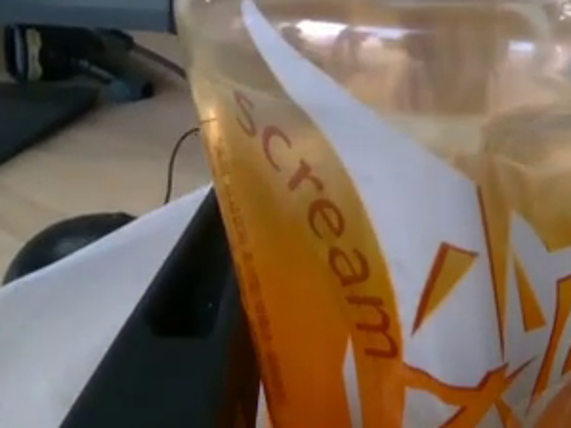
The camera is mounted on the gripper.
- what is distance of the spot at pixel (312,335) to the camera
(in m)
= 0.08
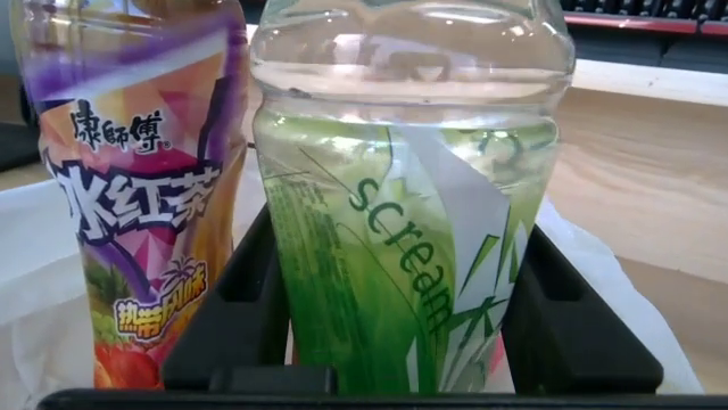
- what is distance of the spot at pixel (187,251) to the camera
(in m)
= 0.13
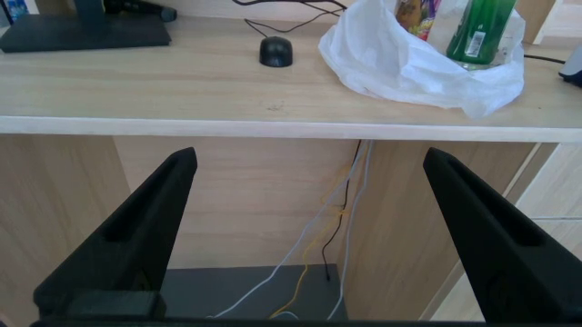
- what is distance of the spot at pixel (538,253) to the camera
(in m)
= 0.08
